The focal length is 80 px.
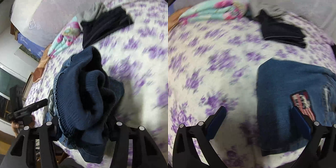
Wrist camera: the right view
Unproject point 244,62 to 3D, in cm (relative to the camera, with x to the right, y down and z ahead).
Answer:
(-1.8, -5.1, 18.8)

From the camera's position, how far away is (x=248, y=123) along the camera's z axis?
0.128 meters

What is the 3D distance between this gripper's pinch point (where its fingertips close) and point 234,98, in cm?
4.4

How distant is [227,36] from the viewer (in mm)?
222

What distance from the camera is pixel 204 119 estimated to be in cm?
10.4

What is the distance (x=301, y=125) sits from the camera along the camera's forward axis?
0.069 m

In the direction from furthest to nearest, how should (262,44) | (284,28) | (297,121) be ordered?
1. (284,28)
2. (262,44)
3. (297,121)

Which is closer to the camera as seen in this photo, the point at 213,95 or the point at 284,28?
the point at 213,95

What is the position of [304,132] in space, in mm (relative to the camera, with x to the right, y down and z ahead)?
(54, 52, 59)

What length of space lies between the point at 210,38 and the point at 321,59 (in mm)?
636

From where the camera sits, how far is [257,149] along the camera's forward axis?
0.110m

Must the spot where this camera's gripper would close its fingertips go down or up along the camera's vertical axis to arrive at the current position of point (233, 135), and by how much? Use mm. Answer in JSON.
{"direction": "down", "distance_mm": 50}

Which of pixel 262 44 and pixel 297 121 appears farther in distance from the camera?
pixel 262 44

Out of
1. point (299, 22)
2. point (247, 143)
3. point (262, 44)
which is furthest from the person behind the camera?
point (299, 22)

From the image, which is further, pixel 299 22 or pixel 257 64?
pixel 299 22

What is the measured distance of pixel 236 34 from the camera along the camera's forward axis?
23.7 cm

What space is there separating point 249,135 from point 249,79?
111 millimetres

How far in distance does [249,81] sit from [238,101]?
0.163ft

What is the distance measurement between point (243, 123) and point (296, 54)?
1.057ft

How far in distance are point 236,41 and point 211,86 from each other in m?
0.160

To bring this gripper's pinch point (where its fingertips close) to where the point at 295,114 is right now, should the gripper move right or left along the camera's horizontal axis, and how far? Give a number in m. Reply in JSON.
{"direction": "right", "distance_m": 0.047}

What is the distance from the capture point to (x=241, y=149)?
10.4 cm

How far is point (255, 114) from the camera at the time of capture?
0.453 feet

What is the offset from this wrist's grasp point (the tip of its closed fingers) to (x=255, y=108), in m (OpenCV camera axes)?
(-0.004, 0.009, 0.013)

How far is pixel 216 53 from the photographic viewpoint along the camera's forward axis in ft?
0.575

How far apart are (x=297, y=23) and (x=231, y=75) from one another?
0.736m

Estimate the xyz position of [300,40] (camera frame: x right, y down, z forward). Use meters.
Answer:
(0.246, -0.226, 0.311)
